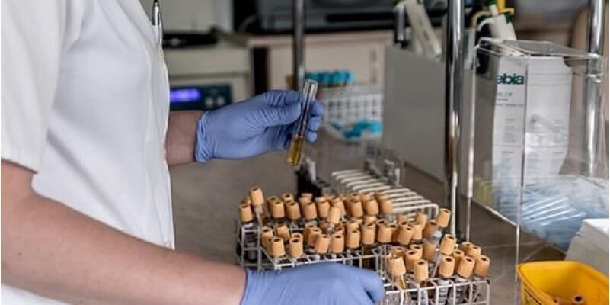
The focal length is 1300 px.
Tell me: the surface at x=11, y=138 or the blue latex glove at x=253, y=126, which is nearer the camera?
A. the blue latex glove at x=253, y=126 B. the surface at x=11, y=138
B. the surface at x=11, y=138
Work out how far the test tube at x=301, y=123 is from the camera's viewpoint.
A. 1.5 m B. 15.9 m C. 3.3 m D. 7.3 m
A. 1.5 m
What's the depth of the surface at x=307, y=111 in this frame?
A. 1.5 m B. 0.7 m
A. 1.5 m
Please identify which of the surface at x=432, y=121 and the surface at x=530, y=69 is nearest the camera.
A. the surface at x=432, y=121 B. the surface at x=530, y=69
B. the surface at x=530, y=69
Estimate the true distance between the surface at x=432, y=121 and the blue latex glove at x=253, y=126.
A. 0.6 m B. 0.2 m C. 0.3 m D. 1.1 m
C. 0.3 m
